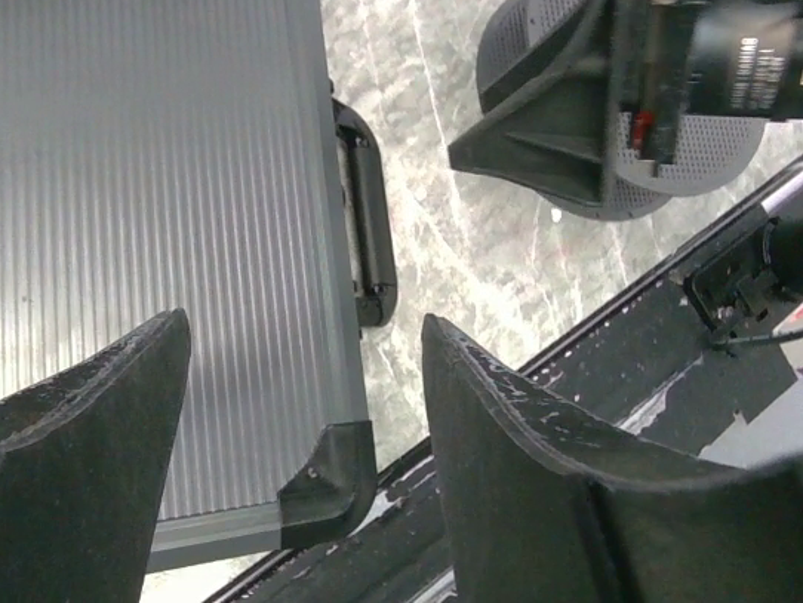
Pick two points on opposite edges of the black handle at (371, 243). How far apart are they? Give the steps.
True size ≈ 13.3 cm
Endpoints: (355, 113), (381, 325)
Size in pixels = √((381 − 355)² + (325 − 113)²) = 214 px
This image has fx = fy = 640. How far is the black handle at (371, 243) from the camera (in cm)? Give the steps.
Depth = focal length × true size ÷ size in pixels = 640 × 13.3 ÷ 214 = 39.8 cm
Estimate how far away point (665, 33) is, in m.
0.236
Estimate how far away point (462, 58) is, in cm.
46.9
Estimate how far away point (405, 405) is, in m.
0.399
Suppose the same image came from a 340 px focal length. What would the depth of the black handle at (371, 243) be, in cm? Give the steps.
Depth = focal length × true size ÷ size in pixels = 340 × 13.3 ÷ 214 = 21.1 cm
